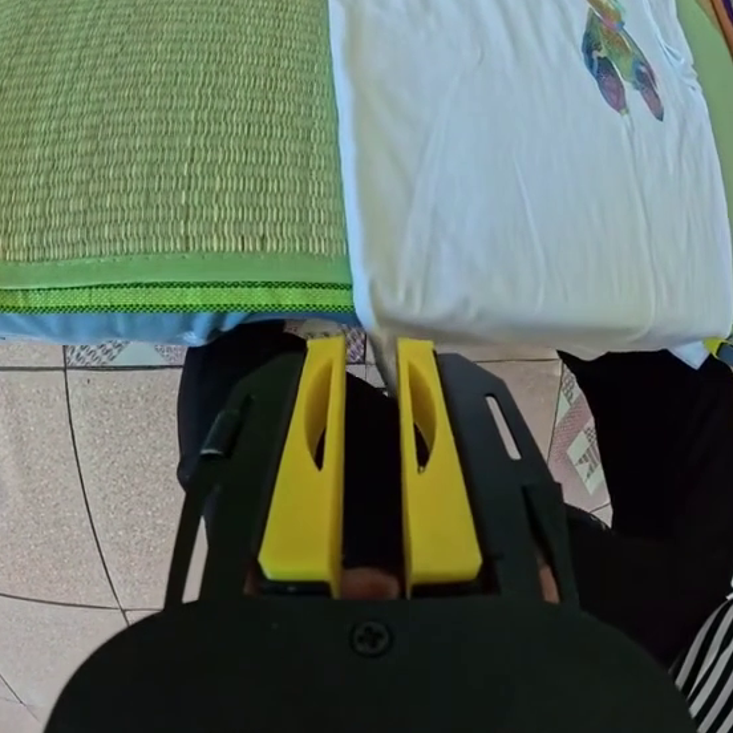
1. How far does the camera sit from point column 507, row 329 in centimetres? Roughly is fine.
The camera is 29 centimetres from point column 507, row 329.
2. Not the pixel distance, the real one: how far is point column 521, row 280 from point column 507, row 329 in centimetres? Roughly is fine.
The distance is about 4 centimetres.
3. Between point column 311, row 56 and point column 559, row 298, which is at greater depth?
Looks like point column 559, row 298.
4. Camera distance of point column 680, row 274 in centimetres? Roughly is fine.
That's 38 centimetres.
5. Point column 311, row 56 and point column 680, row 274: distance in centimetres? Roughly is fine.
Around 50 centimetres, point to point.
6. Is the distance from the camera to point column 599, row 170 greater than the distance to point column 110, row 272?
yep
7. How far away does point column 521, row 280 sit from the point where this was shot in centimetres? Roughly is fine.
I'd estimate 28 centimetres.
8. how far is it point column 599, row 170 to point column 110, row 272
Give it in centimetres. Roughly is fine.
Somewhere around 43 centimetres.
